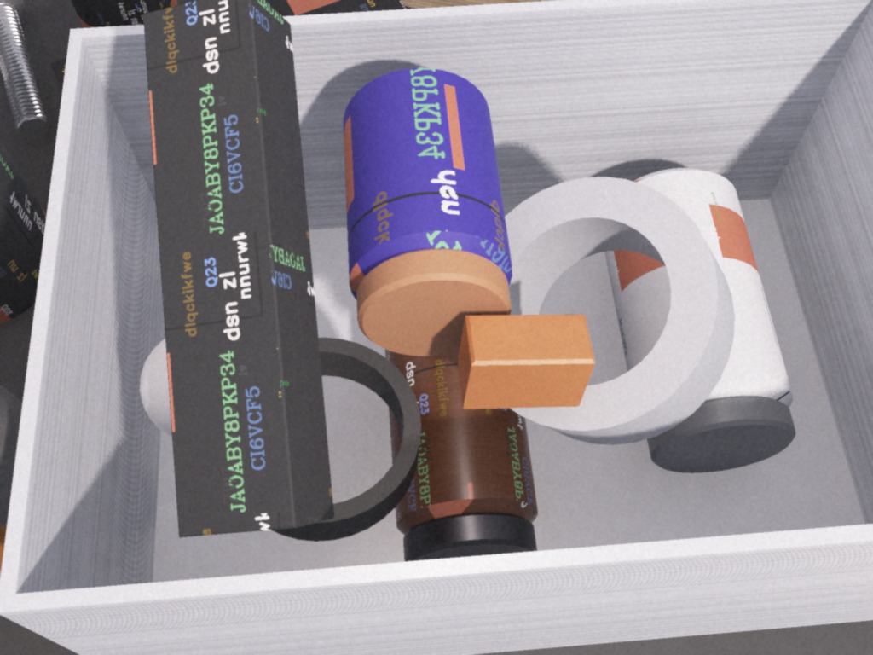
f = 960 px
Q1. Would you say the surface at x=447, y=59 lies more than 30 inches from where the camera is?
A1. No.

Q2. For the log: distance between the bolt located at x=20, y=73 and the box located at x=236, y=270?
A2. 14.0 inches.

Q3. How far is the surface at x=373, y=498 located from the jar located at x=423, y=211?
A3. 5.0 inches.

